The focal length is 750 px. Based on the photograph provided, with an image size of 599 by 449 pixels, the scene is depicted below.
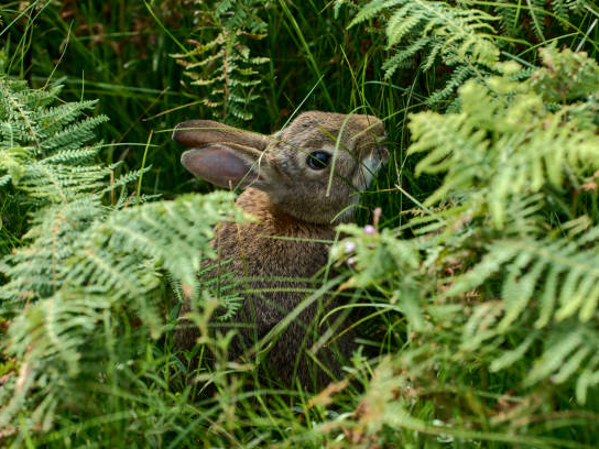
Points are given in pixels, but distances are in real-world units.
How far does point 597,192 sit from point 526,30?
1969 mm

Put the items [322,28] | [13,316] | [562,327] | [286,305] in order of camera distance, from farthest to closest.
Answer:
[322,28]
[286,305]
[13,316]
[562,327]

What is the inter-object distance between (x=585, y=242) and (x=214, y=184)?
2845 millimetres

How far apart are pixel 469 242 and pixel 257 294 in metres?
1.78

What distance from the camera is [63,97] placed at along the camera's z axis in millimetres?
5738

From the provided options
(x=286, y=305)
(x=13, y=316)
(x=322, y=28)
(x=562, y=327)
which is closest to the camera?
(x=562, y=327)

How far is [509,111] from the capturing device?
303cm

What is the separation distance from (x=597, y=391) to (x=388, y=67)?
253 cm

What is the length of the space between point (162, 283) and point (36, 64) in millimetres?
2815

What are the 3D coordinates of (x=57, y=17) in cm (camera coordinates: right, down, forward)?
(-185, -159, 576)

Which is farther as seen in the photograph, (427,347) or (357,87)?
(357,87)

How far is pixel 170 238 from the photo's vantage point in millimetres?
2957

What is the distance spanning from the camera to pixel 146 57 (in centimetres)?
597

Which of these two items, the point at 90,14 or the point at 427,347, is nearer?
the point at 427,347

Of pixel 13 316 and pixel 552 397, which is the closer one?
pixel 552 397

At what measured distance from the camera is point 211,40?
18.0 feet

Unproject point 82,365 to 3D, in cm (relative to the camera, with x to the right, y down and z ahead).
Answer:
(-84, 55, 290)

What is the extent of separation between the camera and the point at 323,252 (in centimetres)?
496

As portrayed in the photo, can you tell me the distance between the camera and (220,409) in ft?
12.5

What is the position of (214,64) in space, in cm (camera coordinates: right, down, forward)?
(-61, -115, 537)

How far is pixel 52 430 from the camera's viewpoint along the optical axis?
3.08 meters

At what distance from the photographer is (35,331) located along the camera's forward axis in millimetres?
2748

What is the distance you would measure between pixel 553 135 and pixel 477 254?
21.5 inches
